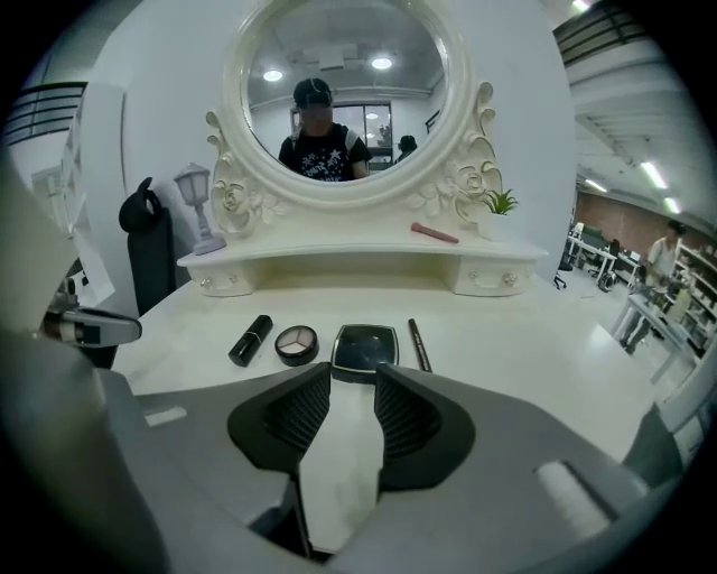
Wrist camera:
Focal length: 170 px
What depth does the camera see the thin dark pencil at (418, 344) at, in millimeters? around 182 millimeters
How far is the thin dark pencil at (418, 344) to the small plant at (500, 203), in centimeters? around 27.8 centimeters
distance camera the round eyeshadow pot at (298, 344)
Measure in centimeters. around 17.3 centimeters
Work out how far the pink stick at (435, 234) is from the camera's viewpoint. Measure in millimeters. around 257 millimeters
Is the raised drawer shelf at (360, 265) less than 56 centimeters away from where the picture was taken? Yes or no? yes
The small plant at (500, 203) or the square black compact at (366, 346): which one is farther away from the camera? the small plant
